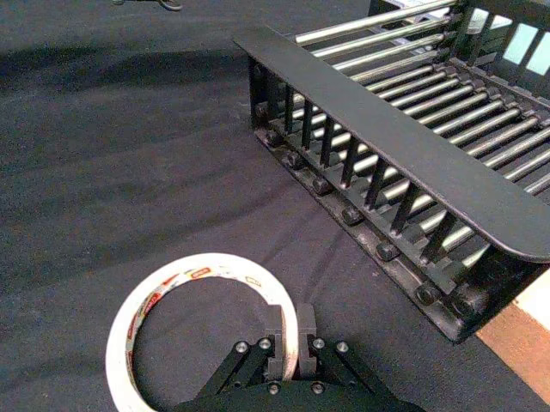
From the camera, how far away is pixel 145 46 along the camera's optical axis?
0.426 m

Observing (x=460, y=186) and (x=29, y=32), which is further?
(x=29, y=32)

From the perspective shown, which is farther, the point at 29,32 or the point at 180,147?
the point at 29,32

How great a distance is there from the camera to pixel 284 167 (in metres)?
0.263

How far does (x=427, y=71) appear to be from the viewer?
13.75 inches

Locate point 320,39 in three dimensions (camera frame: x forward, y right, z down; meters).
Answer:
(0.258, 0.033, -0.132)

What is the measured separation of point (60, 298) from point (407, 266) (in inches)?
7.77

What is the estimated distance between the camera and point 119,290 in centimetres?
19.2

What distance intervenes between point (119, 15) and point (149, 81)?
0.239 meters

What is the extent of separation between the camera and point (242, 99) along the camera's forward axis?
33.3cm

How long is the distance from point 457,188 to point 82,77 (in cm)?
40.0

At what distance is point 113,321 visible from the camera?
179mm

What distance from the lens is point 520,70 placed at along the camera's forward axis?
30.1 cm

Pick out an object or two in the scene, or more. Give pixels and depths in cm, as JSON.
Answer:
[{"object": "white tape", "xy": [193, 330], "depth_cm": 17.5}]

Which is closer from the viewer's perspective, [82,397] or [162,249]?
[82,397]

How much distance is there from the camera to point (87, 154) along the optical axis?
278 millimetres

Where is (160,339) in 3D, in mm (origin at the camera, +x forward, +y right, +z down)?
(171, -59, 66)

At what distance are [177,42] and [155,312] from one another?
14.77 inches
